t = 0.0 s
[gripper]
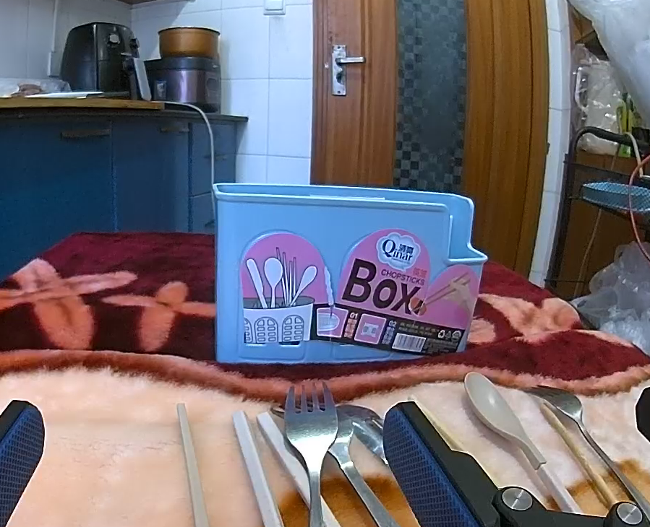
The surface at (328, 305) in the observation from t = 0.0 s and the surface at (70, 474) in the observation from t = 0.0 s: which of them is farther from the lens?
surface at (328, 305) in the observation from t = 0.0 s
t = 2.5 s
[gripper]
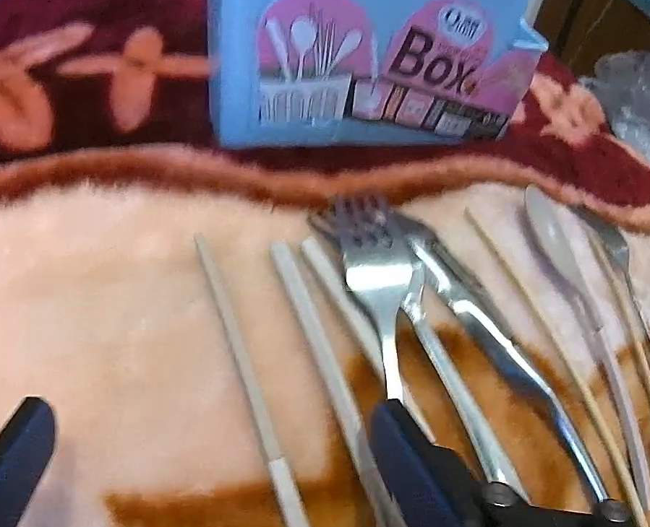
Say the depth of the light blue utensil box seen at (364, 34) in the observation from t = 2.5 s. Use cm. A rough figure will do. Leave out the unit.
18
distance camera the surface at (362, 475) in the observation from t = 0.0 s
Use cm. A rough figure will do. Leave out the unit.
18
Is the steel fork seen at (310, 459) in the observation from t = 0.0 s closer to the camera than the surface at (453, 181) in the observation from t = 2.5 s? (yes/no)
yes
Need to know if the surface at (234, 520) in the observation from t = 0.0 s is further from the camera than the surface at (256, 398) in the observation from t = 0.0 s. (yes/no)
no
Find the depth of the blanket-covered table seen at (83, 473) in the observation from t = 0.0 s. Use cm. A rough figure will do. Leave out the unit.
15
